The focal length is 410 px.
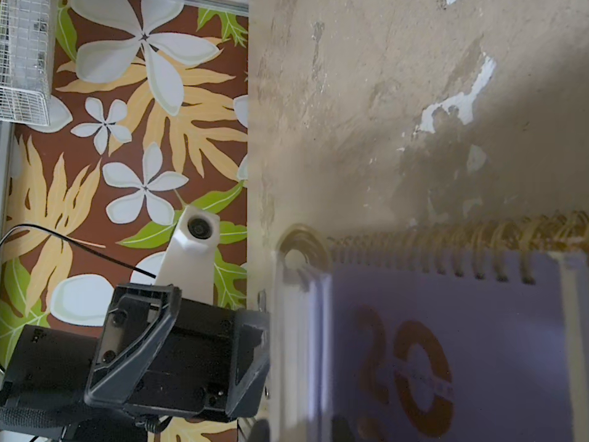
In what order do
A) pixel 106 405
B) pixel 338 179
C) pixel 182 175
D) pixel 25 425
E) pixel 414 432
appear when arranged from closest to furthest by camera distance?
pixel 414 432 < pixel 106 405 < pixel 25 425 < pixel 338 179 < pixel 182 175

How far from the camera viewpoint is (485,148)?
8.34 inches

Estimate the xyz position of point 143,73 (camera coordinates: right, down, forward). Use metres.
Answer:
(-0.288, -0.262, 0.782)

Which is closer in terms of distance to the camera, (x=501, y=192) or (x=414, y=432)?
(x=414, y=432)

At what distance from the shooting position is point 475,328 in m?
0.12

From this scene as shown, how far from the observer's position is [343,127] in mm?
375

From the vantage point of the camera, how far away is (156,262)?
0.76 m

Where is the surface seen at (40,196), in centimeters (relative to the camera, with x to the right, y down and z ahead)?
(-43.1, -4.0, 70.5)

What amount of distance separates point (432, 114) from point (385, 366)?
150 millimetres

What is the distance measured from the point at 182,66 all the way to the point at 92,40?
163 mm

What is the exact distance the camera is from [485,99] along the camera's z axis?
0.695 feet

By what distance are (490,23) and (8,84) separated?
25.41 inches

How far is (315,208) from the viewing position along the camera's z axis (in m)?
0.43

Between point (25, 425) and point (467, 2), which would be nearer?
point (467, 2)

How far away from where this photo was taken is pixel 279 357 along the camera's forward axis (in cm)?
8.7

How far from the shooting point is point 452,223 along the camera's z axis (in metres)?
0.23

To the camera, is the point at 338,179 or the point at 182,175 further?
the point at 182,175

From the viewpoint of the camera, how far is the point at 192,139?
2.631 ft

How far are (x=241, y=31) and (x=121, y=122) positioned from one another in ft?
1.00

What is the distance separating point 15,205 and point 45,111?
0.523 ft

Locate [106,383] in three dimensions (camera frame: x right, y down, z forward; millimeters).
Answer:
(-118, 95, 265)

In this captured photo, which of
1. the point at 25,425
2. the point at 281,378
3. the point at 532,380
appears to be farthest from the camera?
the point at 25,425

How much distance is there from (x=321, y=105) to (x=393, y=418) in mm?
318
